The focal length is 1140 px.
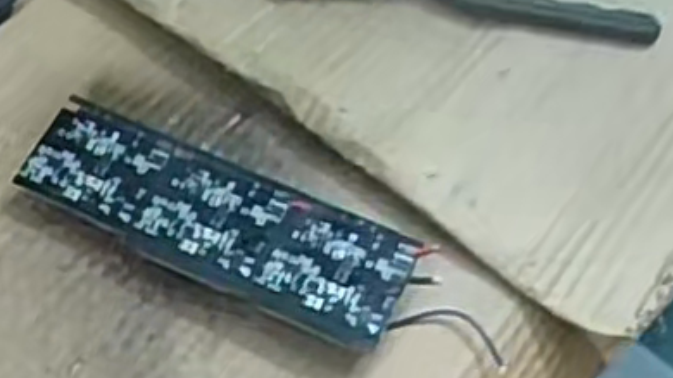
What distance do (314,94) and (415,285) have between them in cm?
9.0

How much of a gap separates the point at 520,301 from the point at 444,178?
58 millimetres

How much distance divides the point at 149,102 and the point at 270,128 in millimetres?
55

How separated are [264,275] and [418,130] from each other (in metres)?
0.095

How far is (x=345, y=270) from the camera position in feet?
1.386

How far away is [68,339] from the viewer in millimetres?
416

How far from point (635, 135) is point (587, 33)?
0.053m

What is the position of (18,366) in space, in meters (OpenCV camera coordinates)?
(-0.116, 0.065, 0.408)

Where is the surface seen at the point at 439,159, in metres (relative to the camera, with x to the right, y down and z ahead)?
(0.041, -0.012, 0.468)

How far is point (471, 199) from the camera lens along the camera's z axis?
46.1 cm

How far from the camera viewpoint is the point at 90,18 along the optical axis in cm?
49.6

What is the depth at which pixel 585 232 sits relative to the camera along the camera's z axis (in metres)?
0.465

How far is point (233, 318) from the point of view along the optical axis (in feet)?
1.402

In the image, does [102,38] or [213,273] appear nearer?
[213,273]

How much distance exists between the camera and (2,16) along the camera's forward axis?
479 mm

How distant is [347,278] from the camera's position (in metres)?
0.421

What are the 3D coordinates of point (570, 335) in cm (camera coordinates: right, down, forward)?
(9.1, 5.7, 45.5)

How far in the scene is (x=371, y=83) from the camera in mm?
473

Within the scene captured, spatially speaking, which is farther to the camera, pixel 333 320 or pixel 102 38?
pixel 102 38

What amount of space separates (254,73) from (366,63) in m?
0.047

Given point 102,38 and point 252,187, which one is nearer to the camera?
point 252,187
